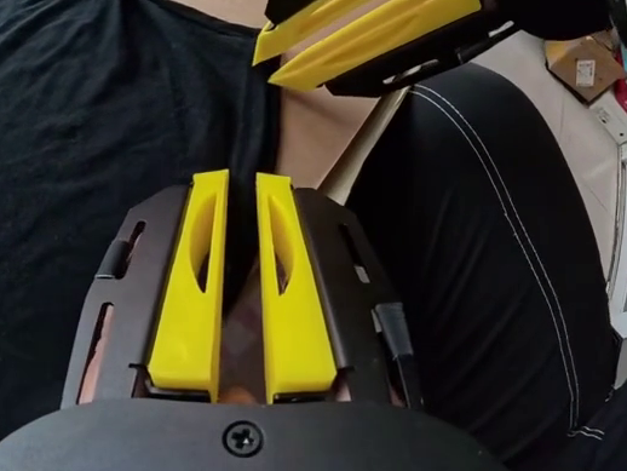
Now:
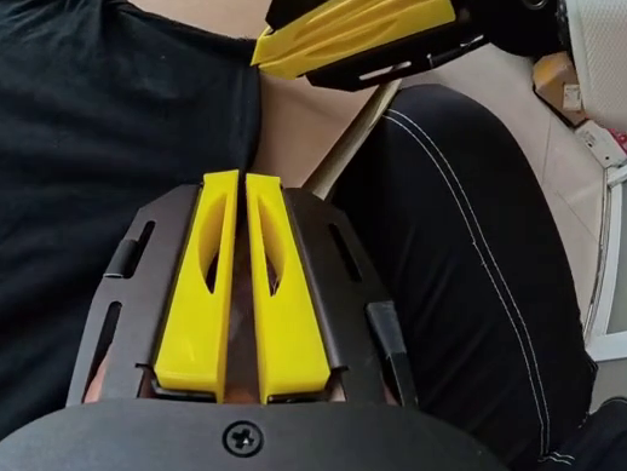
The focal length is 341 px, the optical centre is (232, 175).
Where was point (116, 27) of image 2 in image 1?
[136, 13]
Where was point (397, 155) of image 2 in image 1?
[425, 129]
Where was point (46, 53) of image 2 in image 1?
[64, 43]
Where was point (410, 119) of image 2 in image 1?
[438, 93]
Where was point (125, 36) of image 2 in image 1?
[145, 23]
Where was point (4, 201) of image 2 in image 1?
[29, 195]
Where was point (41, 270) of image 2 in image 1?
[72, 264]
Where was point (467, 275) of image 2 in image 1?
[501, 253]
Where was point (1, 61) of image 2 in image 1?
[18, 53]
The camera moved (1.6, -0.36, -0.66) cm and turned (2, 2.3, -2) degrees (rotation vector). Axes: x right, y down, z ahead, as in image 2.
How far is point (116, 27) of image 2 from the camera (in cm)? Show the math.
Match in image 1: (136, 13)
Lens distortion: too large to triangulate
Depth ≈ 33.6 cm
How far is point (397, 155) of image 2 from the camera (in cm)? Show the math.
Match in image 1: (425, 129)
Lens distortion: too large to triangulate
Depth ≈ 31.5 cm
